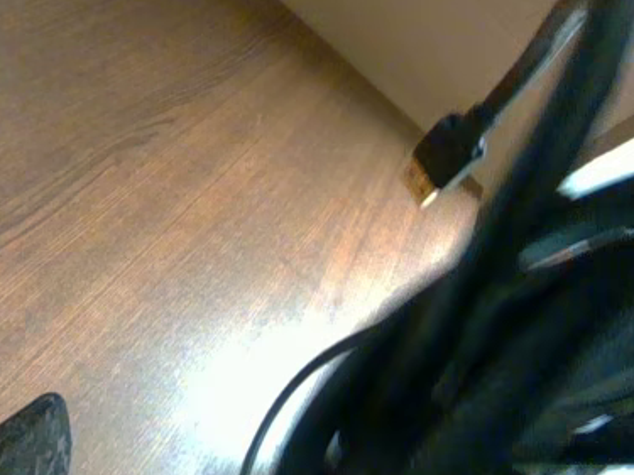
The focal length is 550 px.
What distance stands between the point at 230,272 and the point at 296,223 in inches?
4.62

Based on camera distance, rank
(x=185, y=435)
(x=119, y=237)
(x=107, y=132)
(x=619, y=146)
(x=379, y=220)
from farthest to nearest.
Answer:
(x=619, y=146), (x=379, y=220), (x=107, y=132), (x=119, y=237), (x=185, y=435)

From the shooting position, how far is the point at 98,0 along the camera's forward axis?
0.579m

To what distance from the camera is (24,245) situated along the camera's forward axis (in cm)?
38.5

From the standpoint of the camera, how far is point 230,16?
72.4cm

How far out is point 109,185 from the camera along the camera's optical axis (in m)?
0.461

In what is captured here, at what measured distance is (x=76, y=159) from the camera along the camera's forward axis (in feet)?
1.488

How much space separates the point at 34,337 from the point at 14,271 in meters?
0.052

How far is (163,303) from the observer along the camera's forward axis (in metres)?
0.435

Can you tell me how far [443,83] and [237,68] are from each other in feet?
1.092

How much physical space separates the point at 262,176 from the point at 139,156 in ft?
0.470

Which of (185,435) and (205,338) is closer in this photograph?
(185,435)

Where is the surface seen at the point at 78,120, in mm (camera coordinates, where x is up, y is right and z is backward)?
(107, -218, -477)

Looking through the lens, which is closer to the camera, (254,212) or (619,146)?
(254,212)

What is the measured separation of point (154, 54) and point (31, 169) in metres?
0.229

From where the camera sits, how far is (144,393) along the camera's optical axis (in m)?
0.387

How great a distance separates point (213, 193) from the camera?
0.534 meters

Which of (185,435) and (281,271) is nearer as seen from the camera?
(185,435)

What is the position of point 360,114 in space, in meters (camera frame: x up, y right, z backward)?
(0.176, 0.060, -0.797)

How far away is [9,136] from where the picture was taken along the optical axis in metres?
0.423

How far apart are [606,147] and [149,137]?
23.56 inches

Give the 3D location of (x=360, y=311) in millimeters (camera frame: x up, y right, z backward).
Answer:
(-77, 43, -578)

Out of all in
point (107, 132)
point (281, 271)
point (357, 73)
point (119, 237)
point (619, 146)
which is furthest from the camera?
point (357, 73)
